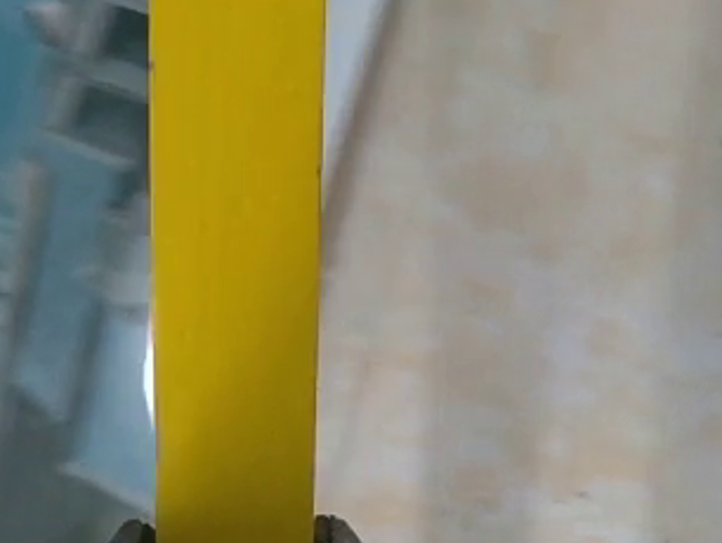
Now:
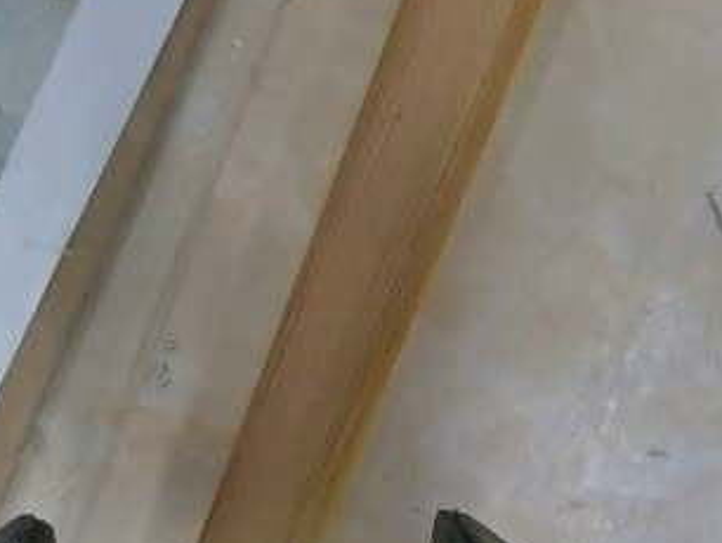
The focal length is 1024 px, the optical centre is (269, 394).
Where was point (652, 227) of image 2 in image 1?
[690, 181]
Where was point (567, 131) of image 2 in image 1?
[617, 125]
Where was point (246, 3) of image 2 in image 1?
[390, 82]
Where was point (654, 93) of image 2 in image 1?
[675, 88]
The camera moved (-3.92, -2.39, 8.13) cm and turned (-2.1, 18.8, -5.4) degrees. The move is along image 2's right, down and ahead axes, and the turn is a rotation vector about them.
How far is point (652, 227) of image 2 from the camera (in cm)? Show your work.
Same point in image 1: (690, 181)
Lens distortion: small
With the camera's turn undone = (690, 181) rotated by (2.1, -18.8, 5.4) degrees = (353, 182)
Disparity in x = 353 - 652 = -299 px
Pixels from centre = 353 - 269 = 84 px
Depth = (focal length × move right - pixels from centre × move ahead) / disparity = (1024 × (-3.92) - 84 × 8.13) / (-299) = (-4014.08 - 682.92) / (-299) = -4697 / (-299) = 15.7 cm
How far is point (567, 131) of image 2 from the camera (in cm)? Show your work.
Same point in image 1: (617, 125)
Lens distortion: small
With the camera's turn undone = (617, 125) rotated by (2.1, -18.8, 5.4) degrees = (294, 118)
Disparity in x = 294 - 567 = -273 px
Pixels from centre = 294 - 269 = 25 px
Depth = (focal length × move right - pixels from centre × move ahead) / disparity = (1024 × (-3.92) - 25 × 8.13) / (-273) = (-4014.08 - 203.25) / (-273) = -4217.33 / (-273) = 15.4 cm
